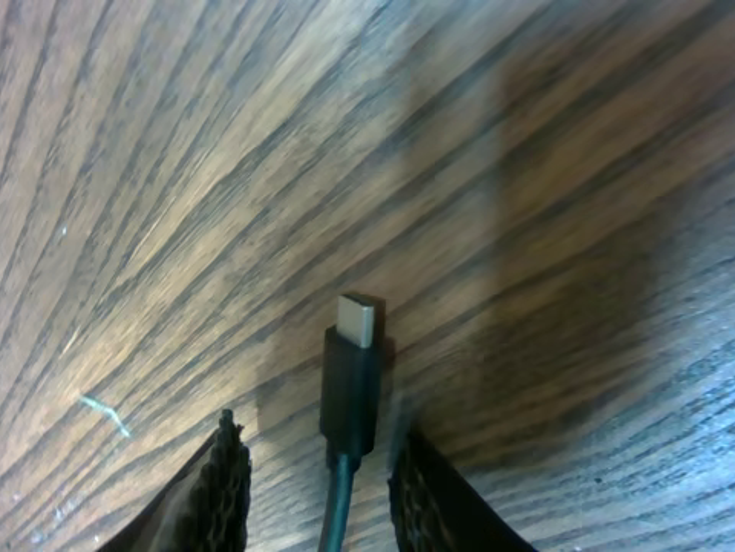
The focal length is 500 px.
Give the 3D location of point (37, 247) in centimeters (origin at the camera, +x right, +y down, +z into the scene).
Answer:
(-7.6, -0.7, 10.9)

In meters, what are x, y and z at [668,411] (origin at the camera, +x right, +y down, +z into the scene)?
(0.046, 0.021, 0.078)

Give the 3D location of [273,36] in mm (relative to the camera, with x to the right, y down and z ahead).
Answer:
(-15, -37, 75)

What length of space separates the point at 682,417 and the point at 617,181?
0.125 ft

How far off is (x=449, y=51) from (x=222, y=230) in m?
0.050

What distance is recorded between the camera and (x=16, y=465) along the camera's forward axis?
0.150 m

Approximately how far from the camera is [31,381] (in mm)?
130

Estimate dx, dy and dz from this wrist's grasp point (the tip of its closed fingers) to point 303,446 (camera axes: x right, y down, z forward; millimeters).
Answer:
(-7, 2, 11)

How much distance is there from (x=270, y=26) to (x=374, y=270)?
0.137ft

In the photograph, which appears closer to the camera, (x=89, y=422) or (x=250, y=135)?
(x=250, y=135)

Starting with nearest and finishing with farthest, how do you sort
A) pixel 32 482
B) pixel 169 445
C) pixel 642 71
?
1. pixel 642 71
2. pixel 169 445
3. pixel 32 482

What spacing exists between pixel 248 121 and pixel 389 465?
0.070 m

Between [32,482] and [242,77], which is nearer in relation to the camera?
[242,77]

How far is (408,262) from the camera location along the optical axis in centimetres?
8.2

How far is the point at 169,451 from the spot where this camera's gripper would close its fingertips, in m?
0.051

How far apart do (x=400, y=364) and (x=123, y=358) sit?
0.223 feet

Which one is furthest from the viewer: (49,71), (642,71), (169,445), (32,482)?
(32,482)

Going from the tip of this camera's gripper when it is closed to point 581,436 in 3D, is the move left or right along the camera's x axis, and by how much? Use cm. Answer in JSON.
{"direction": "right", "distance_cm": 4.2}

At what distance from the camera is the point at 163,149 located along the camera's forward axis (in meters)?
0.089

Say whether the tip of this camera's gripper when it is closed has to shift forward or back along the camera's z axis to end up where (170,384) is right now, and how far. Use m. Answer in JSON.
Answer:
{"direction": "forward", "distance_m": 0.017}

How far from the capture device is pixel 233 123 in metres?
0.083

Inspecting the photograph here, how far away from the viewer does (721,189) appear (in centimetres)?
6.6

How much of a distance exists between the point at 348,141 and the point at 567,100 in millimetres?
31

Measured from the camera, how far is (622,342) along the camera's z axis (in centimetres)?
7.7

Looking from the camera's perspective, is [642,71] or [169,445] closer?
[642,71]

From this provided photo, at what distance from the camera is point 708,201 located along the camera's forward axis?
6.6 cm

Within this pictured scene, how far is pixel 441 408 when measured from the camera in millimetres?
91
